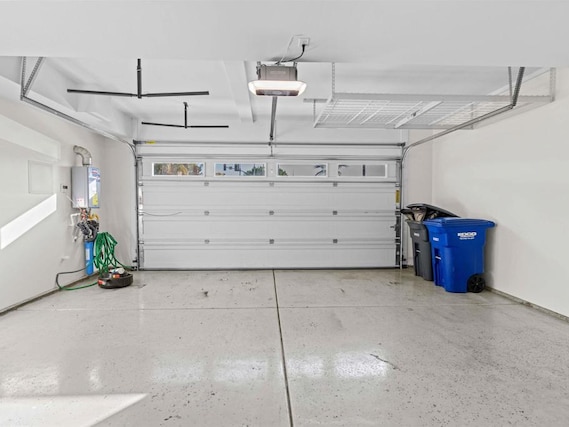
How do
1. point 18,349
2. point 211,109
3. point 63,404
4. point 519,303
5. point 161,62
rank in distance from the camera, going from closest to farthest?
1. point 63,404
2. point 18,349
3. point 161,62
4. point 519,303
5. point 211,109

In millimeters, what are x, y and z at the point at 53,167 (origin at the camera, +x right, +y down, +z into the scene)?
(-3184, -634, 4389)

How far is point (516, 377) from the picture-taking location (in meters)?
2.29

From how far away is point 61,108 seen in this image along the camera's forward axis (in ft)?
12.5

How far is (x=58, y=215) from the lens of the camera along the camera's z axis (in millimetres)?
4498

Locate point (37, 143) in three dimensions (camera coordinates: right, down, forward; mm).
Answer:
(-3135, -888, 4038)

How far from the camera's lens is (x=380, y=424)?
1.79 meters

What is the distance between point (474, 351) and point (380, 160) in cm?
396

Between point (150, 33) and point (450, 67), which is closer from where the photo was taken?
point (150, 33)

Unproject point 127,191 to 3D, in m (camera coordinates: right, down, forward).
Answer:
(-2.86, -0.40, 5.81)

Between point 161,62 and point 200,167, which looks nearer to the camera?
point 161,62

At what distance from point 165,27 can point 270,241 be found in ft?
14.0

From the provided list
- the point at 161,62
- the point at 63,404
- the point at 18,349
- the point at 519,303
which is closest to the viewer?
the point at 63,404

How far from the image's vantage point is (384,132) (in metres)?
5.99

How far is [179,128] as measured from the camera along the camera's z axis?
229 inches

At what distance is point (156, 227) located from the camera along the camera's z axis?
582cm

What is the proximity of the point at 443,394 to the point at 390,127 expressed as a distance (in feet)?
12.1

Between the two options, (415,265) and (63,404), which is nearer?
(63,404)

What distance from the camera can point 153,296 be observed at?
424cm

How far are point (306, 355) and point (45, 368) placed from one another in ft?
6.43

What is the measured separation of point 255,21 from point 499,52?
1.84 metres

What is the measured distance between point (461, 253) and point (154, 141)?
5.29m

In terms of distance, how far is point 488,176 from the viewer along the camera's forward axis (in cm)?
455
